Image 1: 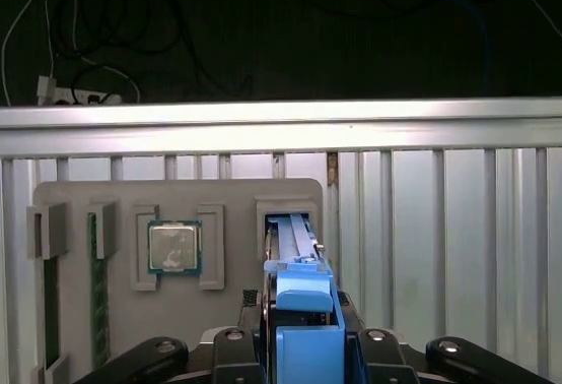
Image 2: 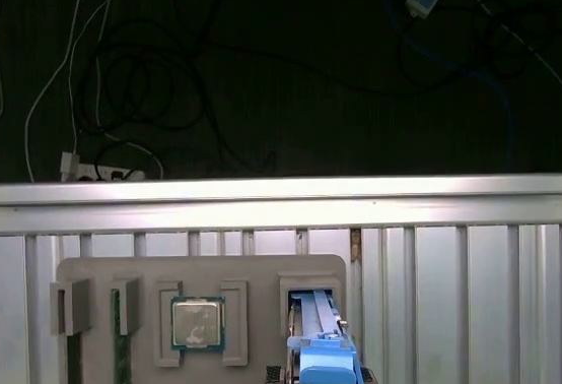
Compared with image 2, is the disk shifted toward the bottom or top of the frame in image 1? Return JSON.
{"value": "top"}
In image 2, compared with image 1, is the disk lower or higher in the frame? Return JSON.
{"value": "lower"}
